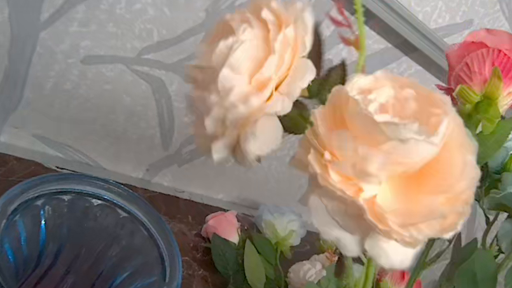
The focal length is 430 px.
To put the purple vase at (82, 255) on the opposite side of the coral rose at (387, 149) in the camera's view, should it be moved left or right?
right
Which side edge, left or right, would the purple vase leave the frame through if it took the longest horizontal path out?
right
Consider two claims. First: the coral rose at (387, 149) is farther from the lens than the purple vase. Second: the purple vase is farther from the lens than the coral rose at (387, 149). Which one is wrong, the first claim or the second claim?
the first claim
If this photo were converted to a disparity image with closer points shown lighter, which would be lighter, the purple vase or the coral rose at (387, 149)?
the coral rose
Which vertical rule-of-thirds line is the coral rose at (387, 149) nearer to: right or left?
right
